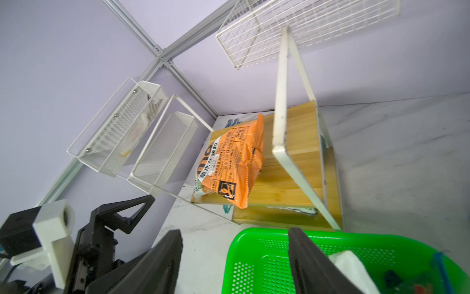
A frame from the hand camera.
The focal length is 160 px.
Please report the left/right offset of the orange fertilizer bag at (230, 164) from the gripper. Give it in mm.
left: 4mm
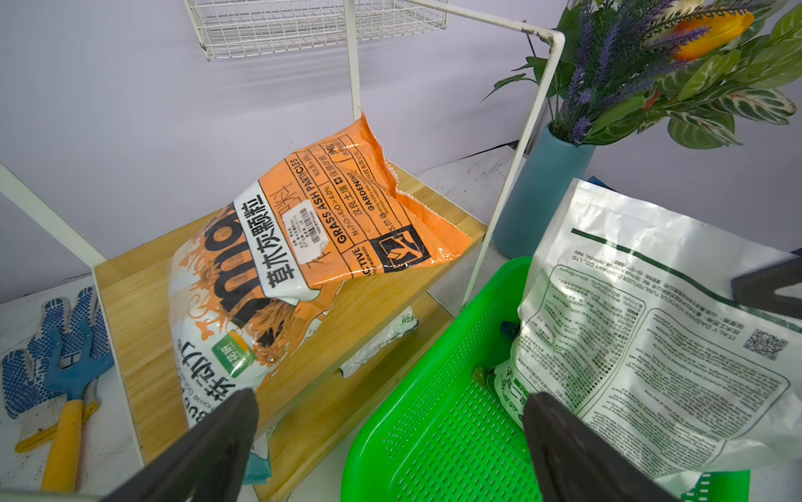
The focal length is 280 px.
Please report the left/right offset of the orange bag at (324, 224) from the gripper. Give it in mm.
left: 42mm
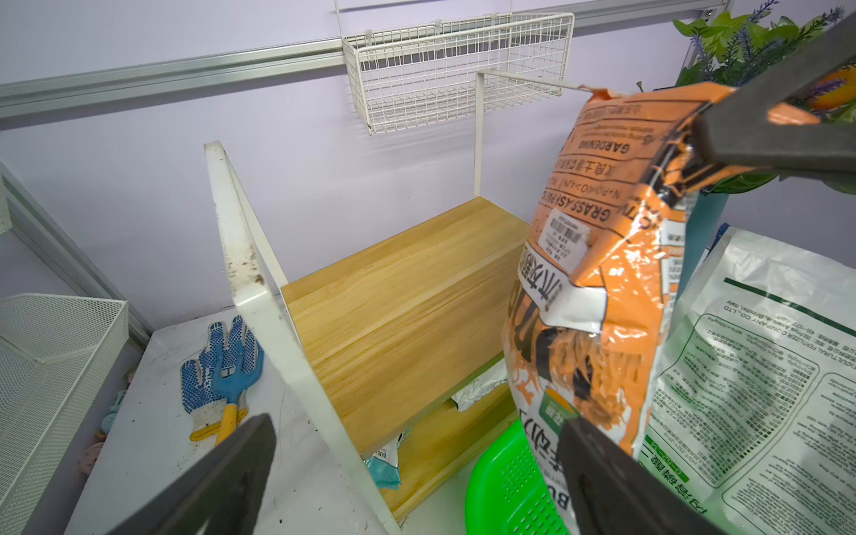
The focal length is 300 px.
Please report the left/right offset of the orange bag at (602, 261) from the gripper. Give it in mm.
right: 69mm
